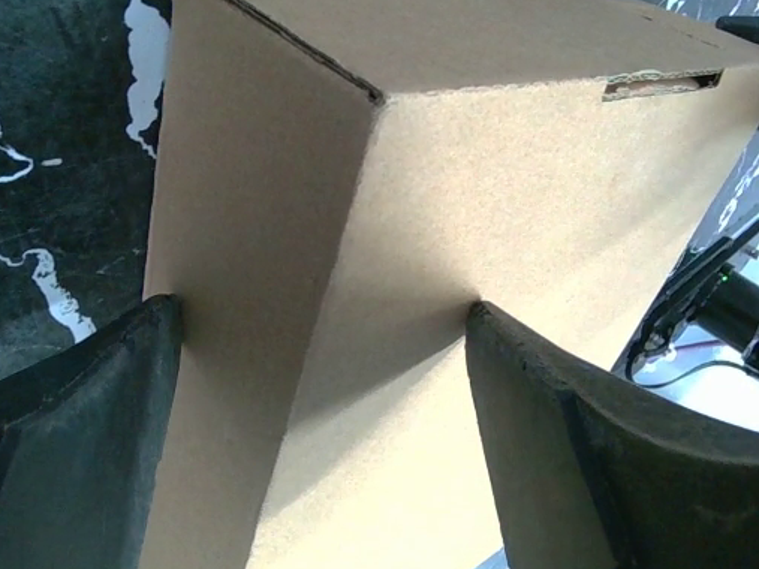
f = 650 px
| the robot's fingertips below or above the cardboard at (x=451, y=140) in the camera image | below |
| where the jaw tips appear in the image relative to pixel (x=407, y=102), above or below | below |
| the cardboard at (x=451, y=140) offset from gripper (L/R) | right: 21 millimetres |
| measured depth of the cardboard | 102 millimetres |
